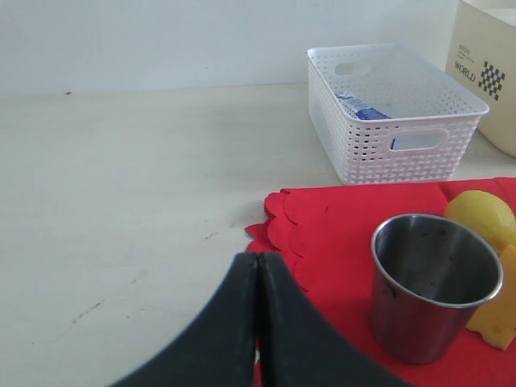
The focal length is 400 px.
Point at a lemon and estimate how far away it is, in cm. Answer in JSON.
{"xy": [479, 210], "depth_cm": 32.7}
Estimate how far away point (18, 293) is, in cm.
33.6
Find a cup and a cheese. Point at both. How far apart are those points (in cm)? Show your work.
Cup: at (438, 270), depth ≈ 29.0 cm
Cheese: at (493, 320), depth ≈ 28.8 cm
Offset in the image plane ≈ 5.3 cm
Depth offset = 29.0 - 28.8 = 0.2 cm
Straight-line distance = √(offset in the image plane² + depth offset²) = √(5.3² + 0.2²) = 5.3 cm
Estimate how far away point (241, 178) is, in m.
0.46
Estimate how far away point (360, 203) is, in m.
0.40
